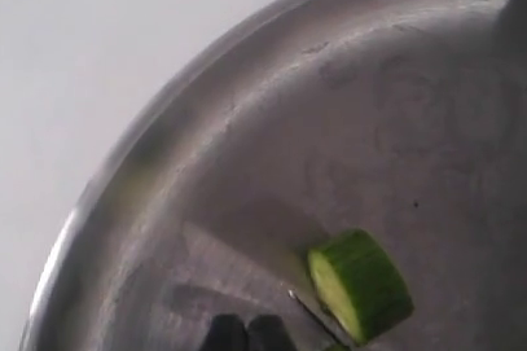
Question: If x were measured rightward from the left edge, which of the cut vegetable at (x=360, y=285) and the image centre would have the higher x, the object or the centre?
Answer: The object

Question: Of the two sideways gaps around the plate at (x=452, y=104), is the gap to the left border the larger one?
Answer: Yes

